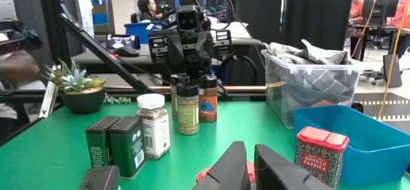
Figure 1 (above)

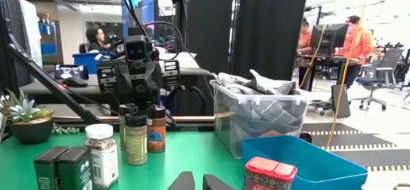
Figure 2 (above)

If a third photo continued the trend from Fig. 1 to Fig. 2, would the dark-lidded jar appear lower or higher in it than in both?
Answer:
lower
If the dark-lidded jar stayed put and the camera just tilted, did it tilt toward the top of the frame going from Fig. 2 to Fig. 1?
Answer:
no
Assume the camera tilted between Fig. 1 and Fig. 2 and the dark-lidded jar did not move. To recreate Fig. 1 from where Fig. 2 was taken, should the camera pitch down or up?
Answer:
down
